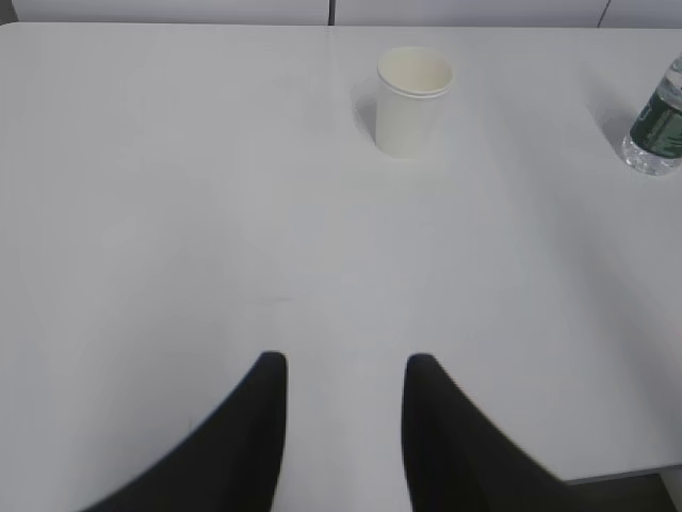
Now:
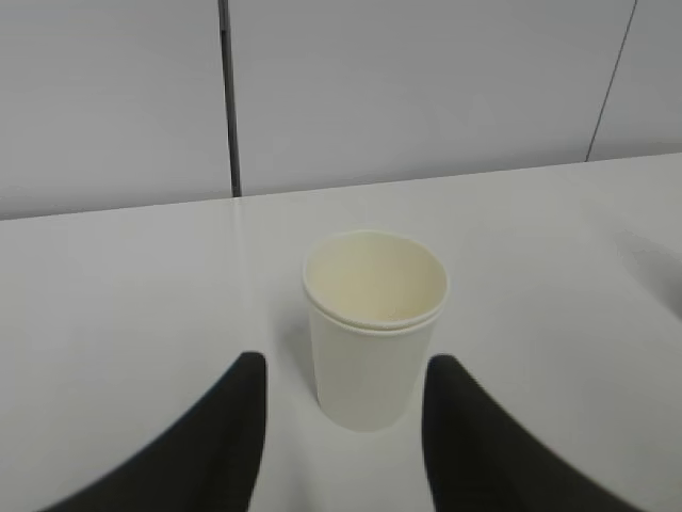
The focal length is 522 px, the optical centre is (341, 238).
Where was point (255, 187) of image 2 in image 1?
[344, 20]
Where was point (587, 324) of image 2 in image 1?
[542, 125]
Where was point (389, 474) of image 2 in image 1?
[407, 174]
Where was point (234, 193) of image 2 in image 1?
[329, 23]
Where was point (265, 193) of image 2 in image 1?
[350, 24]
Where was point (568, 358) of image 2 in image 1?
[522, 140]
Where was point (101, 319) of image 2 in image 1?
[256, 90]
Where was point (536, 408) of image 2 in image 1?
[493, 159]
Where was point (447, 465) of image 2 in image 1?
on the gripper
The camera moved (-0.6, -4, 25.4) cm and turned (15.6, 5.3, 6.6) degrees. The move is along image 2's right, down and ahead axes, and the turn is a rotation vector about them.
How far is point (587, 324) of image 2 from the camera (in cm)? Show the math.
In image 1: (542, 125)
Lens distortion: small
Without the rotation = (542, 125) rotated by (-15.6, -5.3, -6.6) degrees = (478, 251)
Parallax in x = 478 - 587 = -109 px
Pixels from centre = 478 - 341 = 137 px
Depth = (focal length * move right - pixels from centre * move ahead) / parallax = (522 * (-0.6) - 137 * 25.4) / (-109) = (-313.2 - 3479.8) / (-109) = -3793 / (-109) = 34.8 cm
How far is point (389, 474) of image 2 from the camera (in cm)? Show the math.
In image 1: (407, 174)
Lens distortion: small
Without the rotation = (407, 174) rotated by (-15.6, -5.3, -6.6) degrees = (359, 312)
Parallax in y = 312 - 474 = -162 px
Pixels from centre = 312 - 238 = 74 px
Depth = (focal length * move down - pixels from centre * move ahead) / parallax = (522 * (-4) - 74 * 25.4) / (-162) = (-2088 - 1879.6) / (-162) = -3967.6 / (-162) = 24.5 cm
